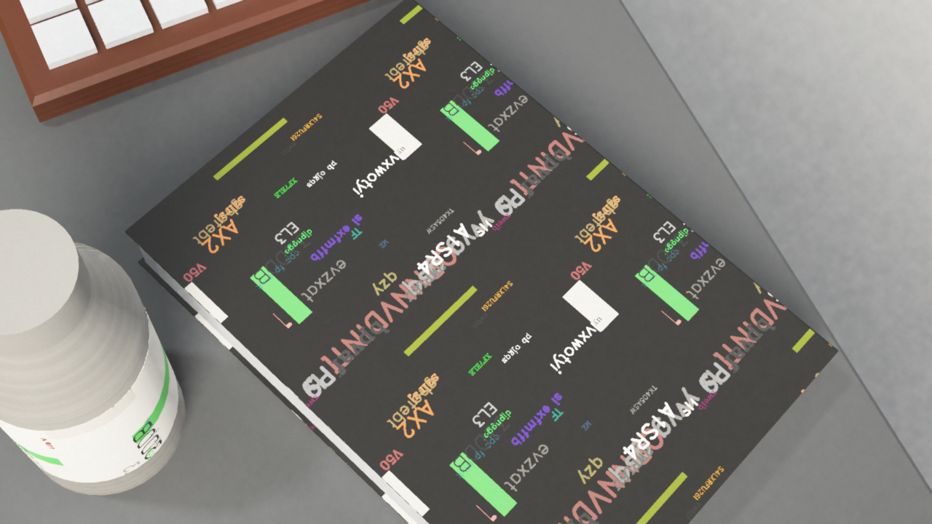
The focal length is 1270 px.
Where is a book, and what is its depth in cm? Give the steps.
Pixel: (475, 296)
Edge pixels: (259, 120), (703, 506)
Size in the image = √((703 - 259)² + (506 - 120)²) = 588 px
Physical size ≈ 17.6 cm
Distance = focal length × physical size / size in the image = 1270 × 17.6 / 588 = 38.0 cm
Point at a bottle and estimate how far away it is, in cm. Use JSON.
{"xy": [81, 362], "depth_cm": 29.3}
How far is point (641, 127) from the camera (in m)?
0.428
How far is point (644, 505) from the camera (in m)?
0.352
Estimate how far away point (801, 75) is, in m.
0.838
